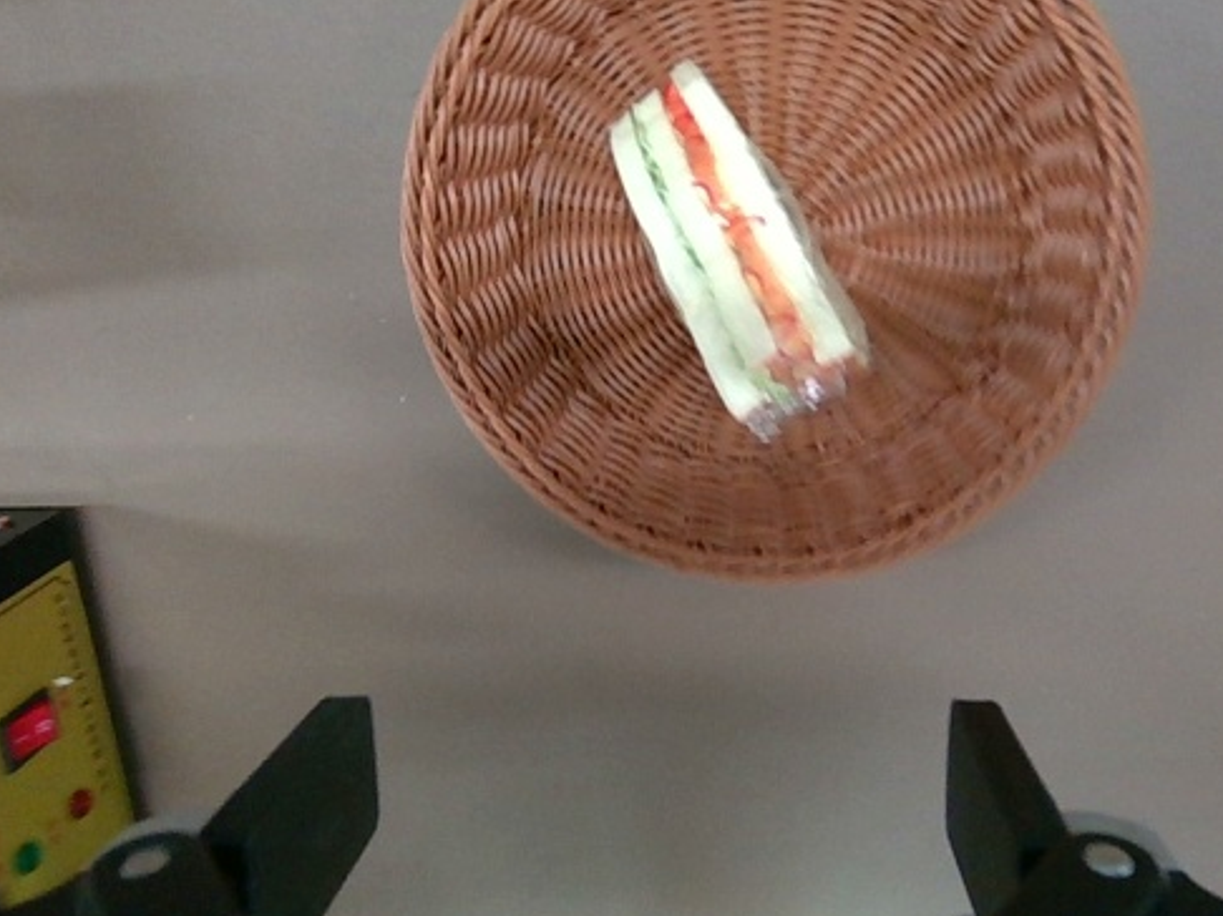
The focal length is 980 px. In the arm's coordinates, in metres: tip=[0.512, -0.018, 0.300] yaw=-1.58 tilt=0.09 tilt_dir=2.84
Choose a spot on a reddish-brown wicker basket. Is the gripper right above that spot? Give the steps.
Reddish-brown wicker basket: at (987, 111)
Going straight down, the gripper lands at: (728, 350)
Gap right in the image ≈ 0.111 m
Gap up in the image ≈ 0.105 m
Image right, in the arm's axes = (cos(yaw), sin(yaw)) = (cos(-1.58), sin(-1.58)) = (-0.009, -1.000)
Image up, in the arm's axes = (-sin(yaw), cos(yaw)) = (1.000, -0.009)
Move = gap right × image right + gap up × image up = 0.111 × (-0.009, -1.000) + 0.105 × (1.000, -0.009) = (0.104, -0.112) m
Target = tip + move = (0.512, -0.018) + (0.104, -0.112) = (0.616, -0.130) m
Length of the move = √(0.104² + (-0.112)²) = 0.153 m
Lined up (within 0.02 m)? 0.153 ≥ 0.02, so no
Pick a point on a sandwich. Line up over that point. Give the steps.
Sandwich: at (736, 250)
Going straight down, the gripper lands at: (728, 350)
Gap right in the image ≈ 0.006 m
Gap up in the image ≈ 0.056 m
Image right, in the arm's axes = (cos(yaw), sin(yaw)) = (cos(-1.58), sin(-1.58)) = (-0.009, -1.000)
Image up, in the arm's axes = (-sin(yaw), cos(yaw)) = (1.000, -0.009)
Move = gap right × image right + gap up × image up = 0.006 × (-0.009, -1.000) + 0.056 × (1.000, -0.009) = (0.056, -0.007) m
Target = tip + move = (0.512, -0.018) + (0.056, -0.007) = (0.568, -0.025) m
Length of the move = √(0.056² + (-0.007)²) = 0.056 m
Lined up before the move (within 0.02 m)? 0.056 ≥ 0.02, so no
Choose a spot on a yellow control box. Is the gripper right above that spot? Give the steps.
Yellow control box: at (18, 741)
Going straight down, the gripper lands at: (728, 350)
Gap right in the image ≈ -0.322 m
Gap up in the image ≈ -0.164 m
Image right, in the arm's axes = (cos(yaw), sin(yaw)) = (cos(-1.58), sin(-1.58)) = (-0.009, -1.000)
Image up, in the arm's axes = (-sin(yaw), cos(yaw)) = (1.000, -0.009)
Move = gap right × image right + gap up × image up = -0.322 × (-0.009, -1.000) + (-0.164) × (1.000, -0.009) = (-0.161, 0.323) m
Target = tip + move = (0.512, -0.018) + (-0.161, 0.323) = (0.351, 0.305) m
Length of the move = √((-0.161)² + 0.323²) = 0.361 m
Lined up (within 0.02 m)? 0.361 ≥ 0.02, so no
